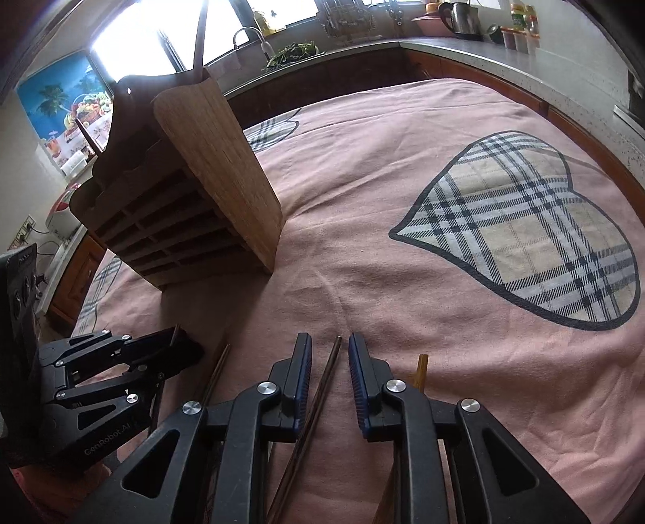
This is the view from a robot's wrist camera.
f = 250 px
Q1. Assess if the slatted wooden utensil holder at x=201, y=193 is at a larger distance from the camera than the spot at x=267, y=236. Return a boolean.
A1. false

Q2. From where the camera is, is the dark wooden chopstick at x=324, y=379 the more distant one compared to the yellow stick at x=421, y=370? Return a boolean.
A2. true

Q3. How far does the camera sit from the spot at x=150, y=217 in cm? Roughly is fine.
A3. 13 cm

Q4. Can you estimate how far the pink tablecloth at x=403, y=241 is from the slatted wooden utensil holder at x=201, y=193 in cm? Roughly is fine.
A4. 12 cm

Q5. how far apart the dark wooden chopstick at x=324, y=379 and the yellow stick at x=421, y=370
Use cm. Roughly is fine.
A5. 5 cm

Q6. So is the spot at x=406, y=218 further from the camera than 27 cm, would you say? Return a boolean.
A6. false

